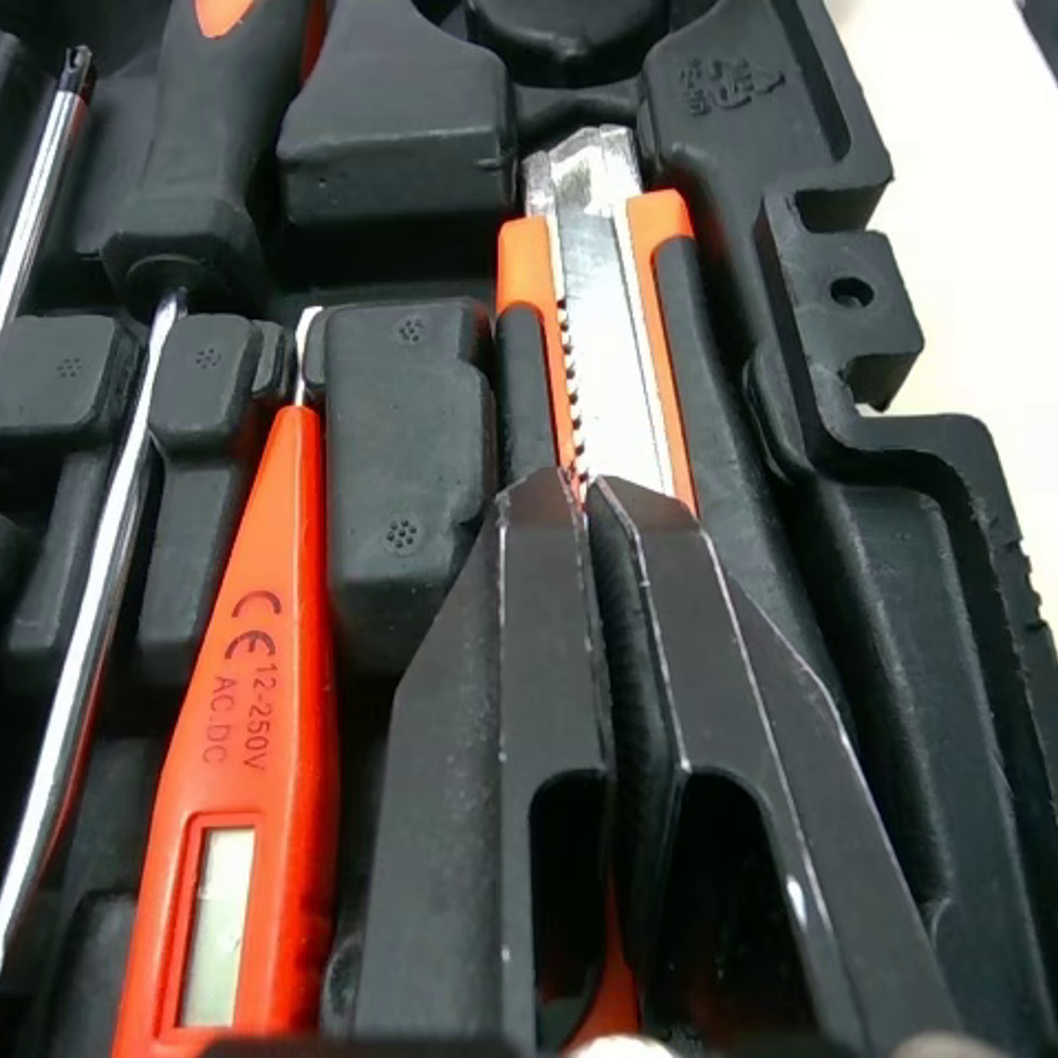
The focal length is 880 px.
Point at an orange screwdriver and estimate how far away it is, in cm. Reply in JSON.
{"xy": [230, 946], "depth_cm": 7.7}
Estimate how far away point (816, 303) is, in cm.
10.1
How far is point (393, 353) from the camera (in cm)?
10.9
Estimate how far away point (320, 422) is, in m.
0.112
